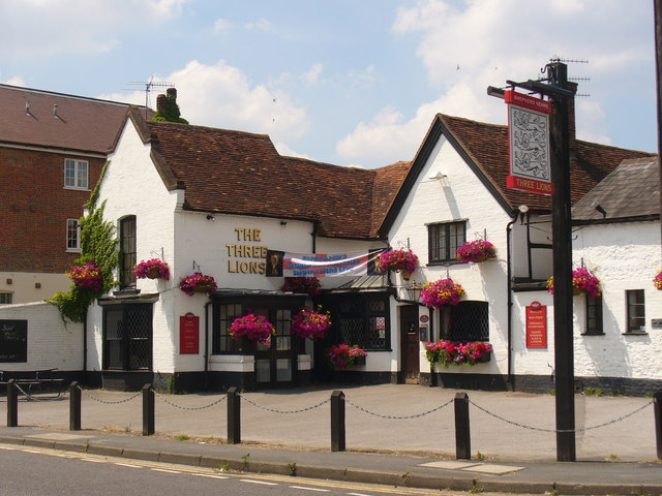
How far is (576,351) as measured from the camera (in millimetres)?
23172

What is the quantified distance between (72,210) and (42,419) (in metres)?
20.2

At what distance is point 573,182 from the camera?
89.3 ft

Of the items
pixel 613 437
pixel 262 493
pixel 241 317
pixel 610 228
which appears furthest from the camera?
pixel 241 317

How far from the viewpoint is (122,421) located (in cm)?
2133

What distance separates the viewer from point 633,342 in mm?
22016

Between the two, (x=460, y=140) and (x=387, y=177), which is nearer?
(x=460, y=140)

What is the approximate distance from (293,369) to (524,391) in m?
7.57

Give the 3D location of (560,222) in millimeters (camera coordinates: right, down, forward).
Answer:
(3427, -379, 13664)

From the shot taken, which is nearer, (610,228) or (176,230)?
(610,228)

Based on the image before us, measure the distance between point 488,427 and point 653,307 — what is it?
21.2 feet

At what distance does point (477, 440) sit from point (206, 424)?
6.85 meters

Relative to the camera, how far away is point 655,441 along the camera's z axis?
15211 millimetres

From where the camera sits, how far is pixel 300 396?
25844mm

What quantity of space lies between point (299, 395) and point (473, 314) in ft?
17.9

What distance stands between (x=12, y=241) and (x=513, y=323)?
77.2 ft

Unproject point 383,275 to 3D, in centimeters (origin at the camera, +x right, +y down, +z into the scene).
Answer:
(164, 86, 2875)

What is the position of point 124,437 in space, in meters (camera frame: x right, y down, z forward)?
(-3.99, 3.67, 17.66)

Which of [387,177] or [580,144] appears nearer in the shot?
[580,144]

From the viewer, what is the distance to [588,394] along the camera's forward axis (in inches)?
898

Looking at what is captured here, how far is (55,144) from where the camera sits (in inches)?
1615

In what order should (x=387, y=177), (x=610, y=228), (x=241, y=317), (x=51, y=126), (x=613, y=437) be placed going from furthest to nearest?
(x=51, y=126)
(x=387, y=177)
(x=241, y=317)
(x=610, y=228)
(x=613, y=437)

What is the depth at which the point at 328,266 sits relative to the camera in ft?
94.8
